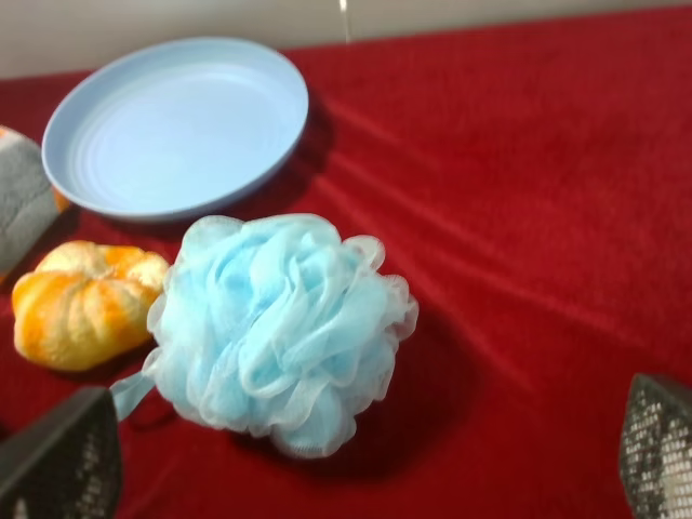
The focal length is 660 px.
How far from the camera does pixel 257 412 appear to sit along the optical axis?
1.123 ft

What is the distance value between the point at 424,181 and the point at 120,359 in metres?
0.26

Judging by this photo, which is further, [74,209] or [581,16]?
[581,16]

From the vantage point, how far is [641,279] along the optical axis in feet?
1.45

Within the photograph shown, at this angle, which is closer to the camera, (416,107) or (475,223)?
(475,223)

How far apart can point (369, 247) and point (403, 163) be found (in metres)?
0.17

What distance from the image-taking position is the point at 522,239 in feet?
1.55

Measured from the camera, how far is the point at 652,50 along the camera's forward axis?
1.941 feet

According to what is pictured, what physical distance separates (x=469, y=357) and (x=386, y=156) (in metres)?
0.20

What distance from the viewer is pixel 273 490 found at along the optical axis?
38.1cm

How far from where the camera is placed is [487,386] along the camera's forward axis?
405 millimetres

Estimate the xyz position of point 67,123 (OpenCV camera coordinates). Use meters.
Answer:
(-0.244, -0.119, 0.578)

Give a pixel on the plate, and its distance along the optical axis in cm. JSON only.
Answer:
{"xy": [178, 123], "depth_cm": 58.9}

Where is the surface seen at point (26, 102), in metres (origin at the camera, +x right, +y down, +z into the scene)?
(-0.311, -0.153, 0.642)

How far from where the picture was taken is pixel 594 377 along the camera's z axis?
0.40 m

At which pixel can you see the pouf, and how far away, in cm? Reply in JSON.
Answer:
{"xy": [279, 330], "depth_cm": 33.0}

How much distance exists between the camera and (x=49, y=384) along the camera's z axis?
0.44 metres

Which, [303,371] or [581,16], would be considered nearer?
[303,371]

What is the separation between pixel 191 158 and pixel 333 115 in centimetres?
12.8
